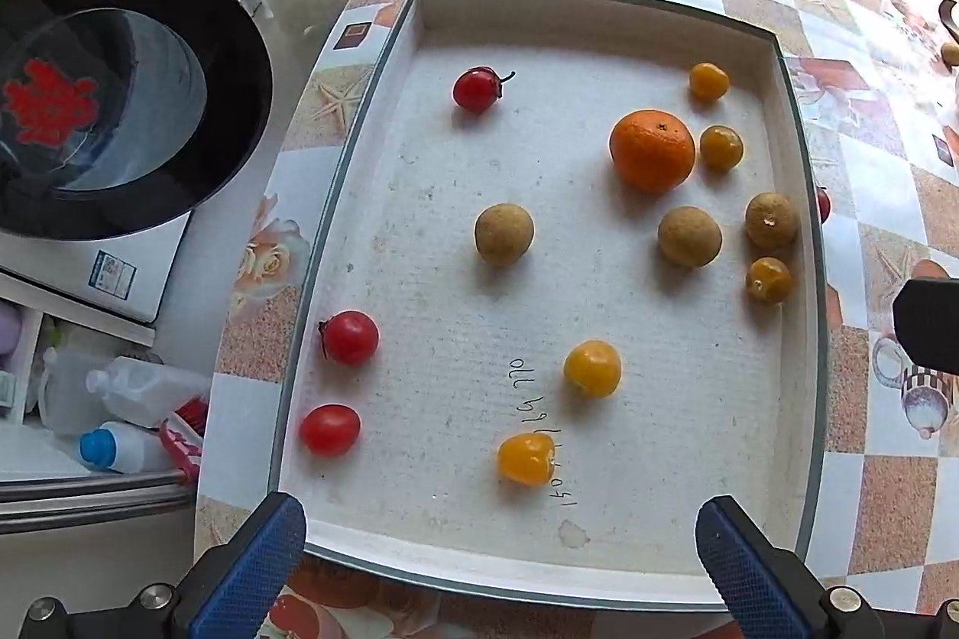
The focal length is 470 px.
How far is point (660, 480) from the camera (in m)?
0.183
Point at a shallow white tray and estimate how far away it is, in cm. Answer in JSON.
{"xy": [716, 406], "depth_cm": 18.6}
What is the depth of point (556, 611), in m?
0.177
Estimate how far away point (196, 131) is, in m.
0.480
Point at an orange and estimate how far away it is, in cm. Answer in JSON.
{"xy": [652, 147], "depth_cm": 17.6}
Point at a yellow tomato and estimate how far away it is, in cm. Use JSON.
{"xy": [593, 364], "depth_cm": 17.4}
